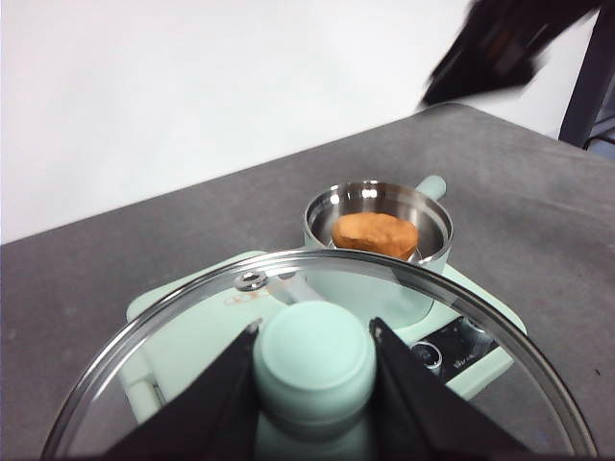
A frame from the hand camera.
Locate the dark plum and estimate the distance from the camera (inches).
Not in this picture.
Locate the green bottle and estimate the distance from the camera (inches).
Not in view.
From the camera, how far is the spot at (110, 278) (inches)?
23.4
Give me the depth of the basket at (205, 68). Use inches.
Not in the image.
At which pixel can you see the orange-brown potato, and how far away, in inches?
(375, 235), 18.3 inches
